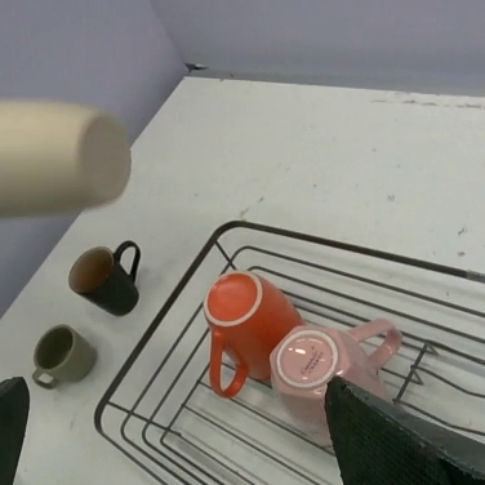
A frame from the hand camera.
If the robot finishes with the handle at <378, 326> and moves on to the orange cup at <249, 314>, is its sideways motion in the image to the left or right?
Left.
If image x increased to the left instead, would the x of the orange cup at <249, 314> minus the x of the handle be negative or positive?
Positive.
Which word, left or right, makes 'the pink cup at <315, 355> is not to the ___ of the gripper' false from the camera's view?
Right.
